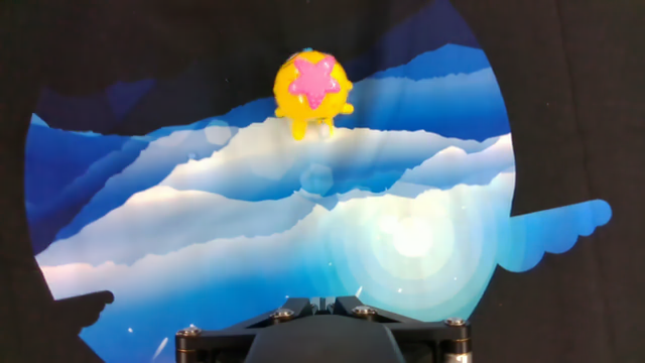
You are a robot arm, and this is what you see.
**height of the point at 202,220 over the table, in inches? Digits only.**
0.0

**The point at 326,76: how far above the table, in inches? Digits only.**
2.1

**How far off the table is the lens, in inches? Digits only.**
13.4

